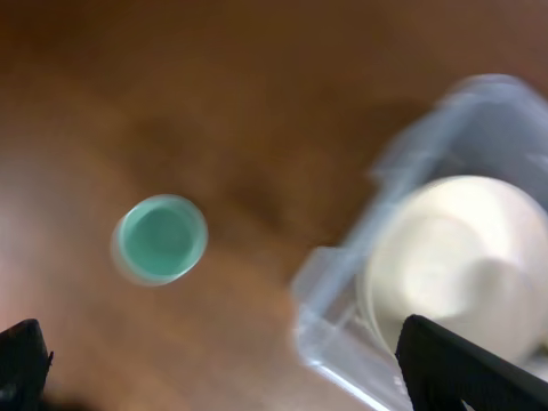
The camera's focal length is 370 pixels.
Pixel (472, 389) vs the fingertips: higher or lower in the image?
Pixel (472, 389) is lower in the image.
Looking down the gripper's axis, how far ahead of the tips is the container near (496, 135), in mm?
The container near (496, 135): 268 millimetres.
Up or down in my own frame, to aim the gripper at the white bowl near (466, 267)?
Move the gripper down.
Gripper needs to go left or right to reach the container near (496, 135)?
From what I can see, right.
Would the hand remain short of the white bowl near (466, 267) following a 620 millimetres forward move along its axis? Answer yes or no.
No
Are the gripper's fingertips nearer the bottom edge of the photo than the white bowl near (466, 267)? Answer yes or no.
Yes.
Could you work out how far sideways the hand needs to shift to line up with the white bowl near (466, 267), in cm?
Probably 26.5 centimetres to the right.
